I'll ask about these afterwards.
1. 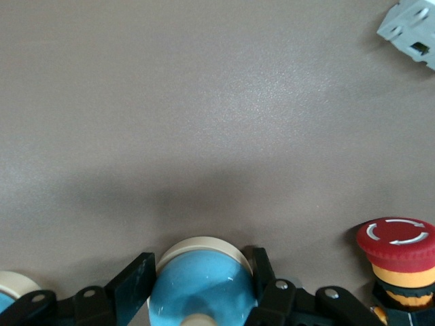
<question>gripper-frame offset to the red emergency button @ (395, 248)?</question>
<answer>Approximately 96 mm right, 23 mm up and 37 mm back.</answer>
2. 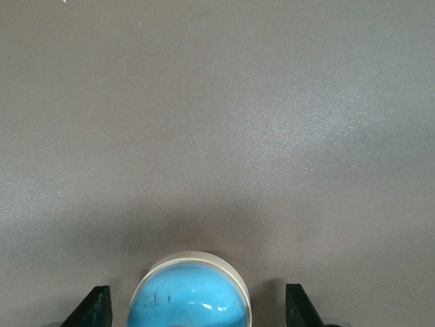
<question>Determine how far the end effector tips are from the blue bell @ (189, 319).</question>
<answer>Estimated at 36 mm.</answer>
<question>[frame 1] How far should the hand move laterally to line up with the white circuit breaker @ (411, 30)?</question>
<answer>Best guess: 107 mm right.</answer>
